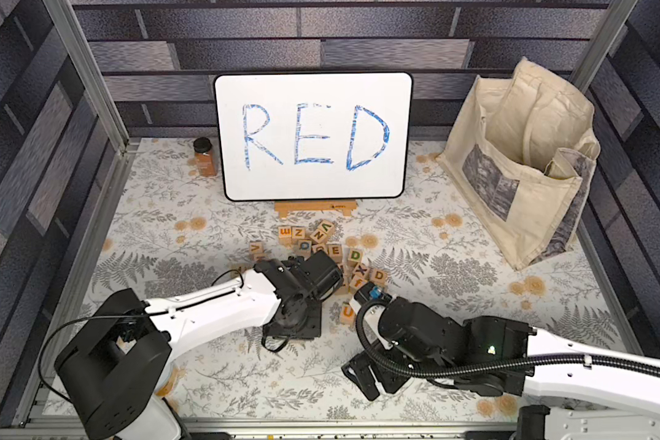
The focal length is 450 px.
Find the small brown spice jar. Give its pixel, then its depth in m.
(205, 158), 1.100 m
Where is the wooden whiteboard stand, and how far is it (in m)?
(283, 207), 1.047 m
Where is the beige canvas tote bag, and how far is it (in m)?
(520, 148), 1.055 m
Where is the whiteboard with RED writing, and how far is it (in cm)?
(283, 136), 97.9 cm
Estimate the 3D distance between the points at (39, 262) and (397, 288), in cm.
74.6
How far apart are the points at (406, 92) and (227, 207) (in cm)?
50.2
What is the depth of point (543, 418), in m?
0.654
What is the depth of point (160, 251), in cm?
101.5
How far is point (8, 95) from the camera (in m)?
0.809
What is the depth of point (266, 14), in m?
0.997
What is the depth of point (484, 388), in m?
0.509
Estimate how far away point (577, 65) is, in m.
1.078
